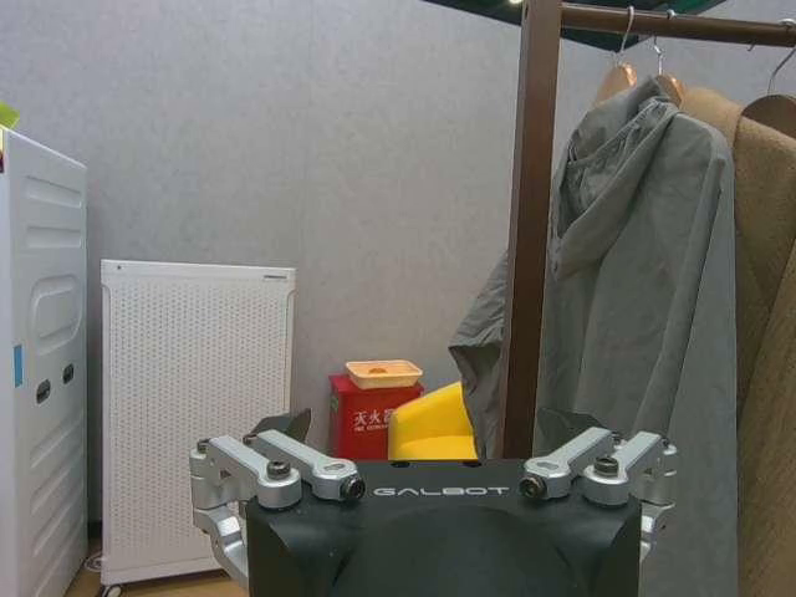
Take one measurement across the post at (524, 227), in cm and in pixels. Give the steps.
True span ≈ 4.7 cm
Edge pixels: (510, 227), (546, 229)
Span in pixels = sqrt((546 - 510)^2 + (229 - 227)^2) = 36 px
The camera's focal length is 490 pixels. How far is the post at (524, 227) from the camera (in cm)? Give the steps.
Depth = focal length * true span / span in pixels = 490 * 4.7 / 36 = 64.0 cm
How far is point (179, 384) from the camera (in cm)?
149.7
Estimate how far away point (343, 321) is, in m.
2.052
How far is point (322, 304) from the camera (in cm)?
201.6
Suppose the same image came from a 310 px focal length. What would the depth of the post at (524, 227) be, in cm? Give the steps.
Depth = focal length * true span / span in pixels = 310 * 4.7 / 36 = 40.5 cm
